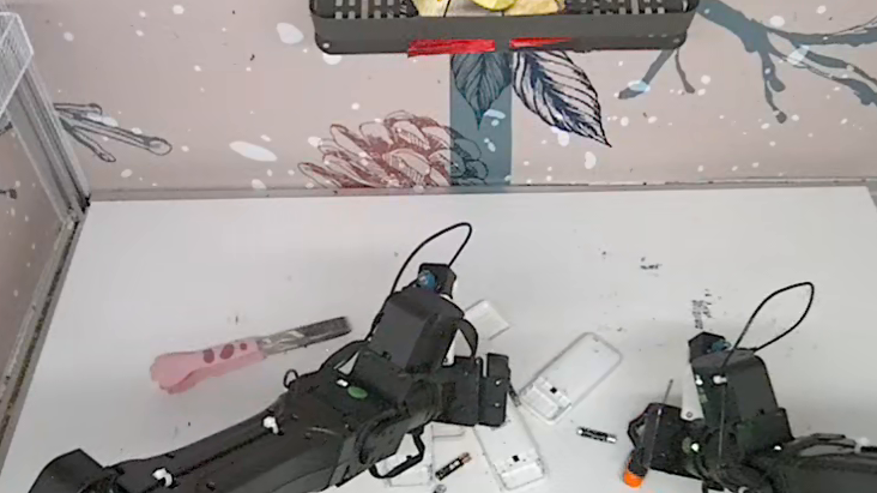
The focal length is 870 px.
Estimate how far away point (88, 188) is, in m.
1.272
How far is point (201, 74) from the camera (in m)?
1.132
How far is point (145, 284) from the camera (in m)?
1.139
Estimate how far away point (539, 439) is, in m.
0.981
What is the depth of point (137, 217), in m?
1.254
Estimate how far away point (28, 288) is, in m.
1.187
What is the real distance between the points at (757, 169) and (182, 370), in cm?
84.3
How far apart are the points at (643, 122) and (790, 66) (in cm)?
19.8
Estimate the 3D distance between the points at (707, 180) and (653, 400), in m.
0.413
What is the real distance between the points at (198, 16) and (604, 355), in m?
0.646
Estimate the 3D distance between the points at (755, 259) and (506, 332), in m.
0.363
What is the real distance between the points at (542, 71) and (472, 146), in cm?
15.0
